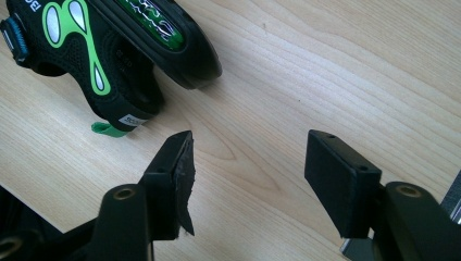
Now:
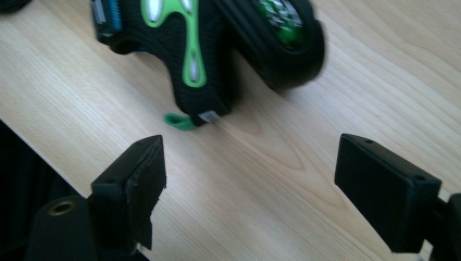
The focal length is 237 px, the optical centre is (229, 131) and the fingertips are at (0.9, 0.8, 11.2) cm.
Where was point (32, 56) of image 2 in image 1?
out of view
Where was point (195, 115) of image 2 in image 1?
[116, 121]
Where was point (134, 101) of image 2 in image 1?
[75, 117]
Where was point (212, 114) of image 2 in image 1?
[130, 117]
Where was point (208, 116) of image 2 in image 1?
[127, 120]
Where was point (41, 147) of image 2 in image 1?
out of view
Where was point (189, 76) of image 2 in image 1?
[97, 86]
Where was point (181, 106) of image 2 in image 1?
[99, 113]
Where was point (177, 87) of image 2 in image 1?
[90, 97]
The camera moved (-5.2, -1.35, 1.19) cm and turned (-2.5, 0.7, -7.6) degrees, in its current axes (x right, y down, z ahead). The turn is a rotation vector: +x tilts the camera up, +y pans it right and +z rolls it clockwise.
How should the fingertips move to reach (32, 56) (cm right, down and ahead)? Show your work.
In image 1: out of view, so can't triangulate
Estimated depth ≈ 17.6 cm
Right of the camera ≈ -14.8 cm
Down from the camera ≈ -5.7 cm
Offset = (right, down, depth) − fingertips = (-14.8, -5.7, 17.6) − (0.9, 0.8, 11.2) = (-15.7, -6.5, 6.4) cm
Between the fingers? no
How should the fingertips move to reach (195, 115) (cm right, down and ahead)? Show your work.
In image 1: (116, 121)
Lens distortion: small
With the camera's turn undone = (116, 121) rotated by (2.5, -0.7, 7.6) degrees = (115, 95)
Disparity in x = 115 − 195 = -80 px
Pixels from centre = 115 − 229 = -114 px
Depth = (focal length × move right − pixels from centre × move ahead) ÷ disparity = (237 × (-5.2) − (-114) × 1.19) ÷ (-80) = (-1232.4 − (-135.66)) ÷ (-80) = -1096.74 ÷ (-80) = 13.7 cm
Right of the camera = (x − centre x) × depth ÷ focal length = (195 − 229) × 13.7 ÷ 237 = -2.0 cm
Down from the camera = (y − centre y) × depth ÷ focal length = (115 − 131) × 13.7 ÷ 237 = -0.9 cm
Offset = (right, down, depth) − fingertips = (-2.0, -0.9, 13.7) − (0.9, 0.8, 11.2) = (-2.9, -1.7, 2.5) cm
Between the fingers? no
